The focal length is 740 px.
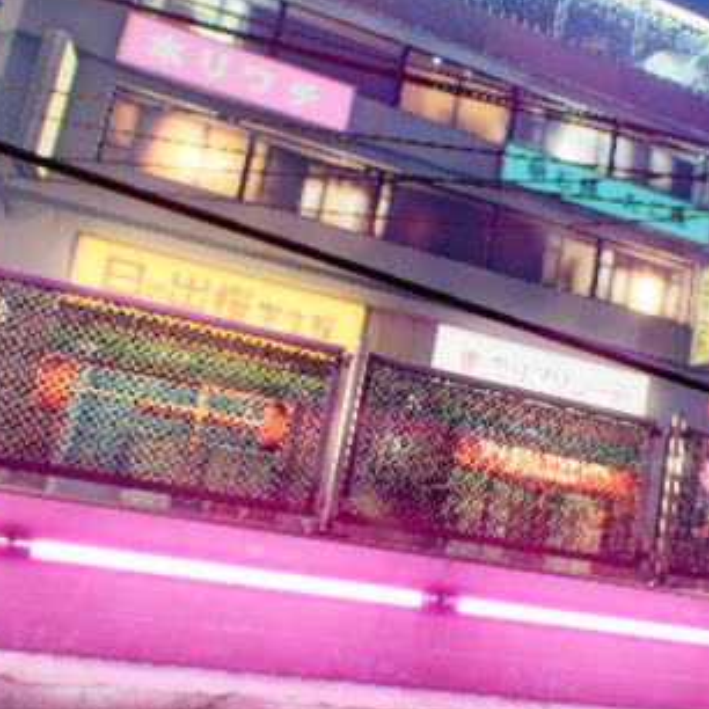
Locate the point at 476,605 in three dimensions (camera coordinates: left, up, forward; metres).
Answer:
(-0.75, -1.51, 4.32)

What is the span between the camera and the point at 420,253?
16.2 m

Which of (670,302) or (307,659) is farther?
(670,302)

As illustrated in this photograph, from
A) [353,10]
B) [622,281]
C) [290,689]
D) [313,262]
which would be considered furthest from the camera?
[622,281]

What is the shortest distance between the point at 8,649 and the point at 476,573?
8.53ft

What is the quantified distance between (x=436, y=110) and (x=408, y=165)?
2011mm

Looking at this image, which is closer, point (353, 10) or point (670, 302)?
point (353, 10)

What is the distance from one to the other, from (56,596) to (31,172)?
12.0 m

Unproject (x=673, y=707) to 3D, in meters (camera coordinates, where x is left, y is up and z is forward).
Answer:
(-2.18, -2.41, 4.69)

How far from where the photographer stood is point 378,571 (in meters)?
4.45

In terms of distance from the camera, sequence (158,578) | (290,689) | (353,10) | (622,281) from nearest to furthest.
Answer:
(290,689) → (158,578) → (353,10) → (622,281)

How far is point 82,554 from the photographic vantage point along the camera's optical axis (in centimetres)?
396

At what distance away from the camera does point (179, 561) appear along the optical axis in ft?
13.3

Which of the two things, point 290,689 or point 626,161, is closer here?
point 290,689

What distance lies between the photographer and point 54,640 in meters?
4.07

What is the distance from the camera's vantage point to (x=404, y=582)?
14.6ft

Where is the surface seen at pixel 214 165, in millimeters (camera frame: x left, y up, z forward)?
(2774, 3899, 16202)

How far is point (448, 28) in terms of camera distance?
17102mm

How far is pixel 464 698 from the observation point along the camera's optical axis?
13.7 feet

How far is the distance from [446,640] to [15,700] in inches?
90.7

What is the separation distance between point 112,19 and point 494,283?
9278 mm

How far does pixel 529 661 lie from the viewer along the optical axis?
454 cm

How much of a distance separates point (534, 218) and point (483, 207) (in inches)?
47.9
